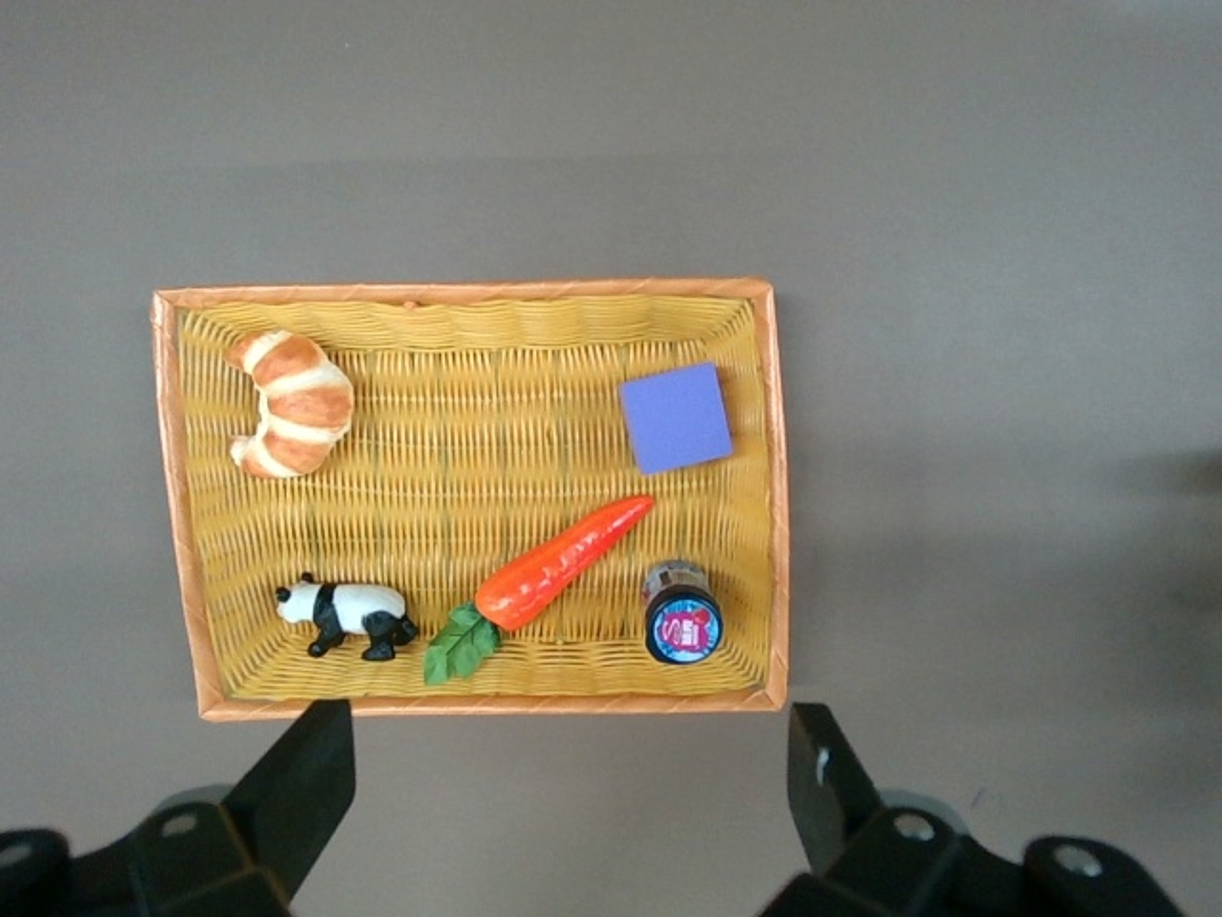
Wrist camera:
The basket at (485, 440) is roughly 28 centimetres across.
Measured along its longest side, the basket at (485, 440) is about 40 centimetres.
